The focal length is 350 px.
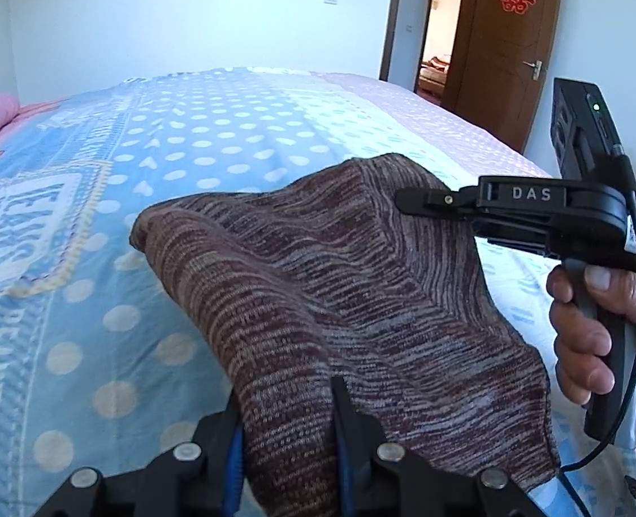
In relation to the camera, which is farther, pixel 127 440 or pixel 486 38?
pixel 486 38

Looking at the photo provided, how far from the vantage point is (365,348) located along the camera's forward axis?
0.151 metres

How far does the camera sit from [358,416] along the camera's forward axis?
89mm

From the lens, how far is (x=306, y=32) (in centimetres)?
188.3

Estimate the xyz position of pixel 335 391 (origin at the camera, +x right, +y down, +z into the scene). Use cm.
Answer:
(0.6, 4.1, 10.2)

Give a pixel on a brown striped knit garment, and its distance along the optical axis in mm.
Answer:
(332,298), 167 mm

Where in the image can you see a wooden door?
(507, 38)

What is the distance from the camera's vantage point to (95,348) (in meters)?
0.204

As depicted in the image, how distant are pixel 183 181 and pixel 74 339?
26.3 cm

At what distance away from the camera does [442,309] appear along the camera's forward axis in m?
0.174

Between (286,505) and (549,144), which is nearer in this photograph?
(286,505)

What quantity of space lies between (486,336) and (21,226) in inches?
18.93

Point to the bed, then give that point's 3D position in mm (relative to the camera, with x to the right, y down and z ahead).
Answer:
(16, 264), at (-310, -5, 257)

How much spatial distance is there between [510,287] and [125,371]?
354 millimetres

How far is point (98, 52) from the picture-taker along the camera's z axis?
1.511m

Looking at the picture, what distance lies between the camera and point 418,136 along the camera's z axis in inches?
26.71

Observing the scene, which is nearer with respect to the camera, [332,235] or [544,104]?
[332,235]

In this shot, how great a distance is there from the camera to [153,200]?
373 mm

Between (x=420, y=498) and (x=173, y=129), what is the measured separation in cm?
65.3

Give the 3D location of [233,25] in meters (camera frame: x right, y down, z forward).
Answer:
(-0.472, -1.445, 1.725)
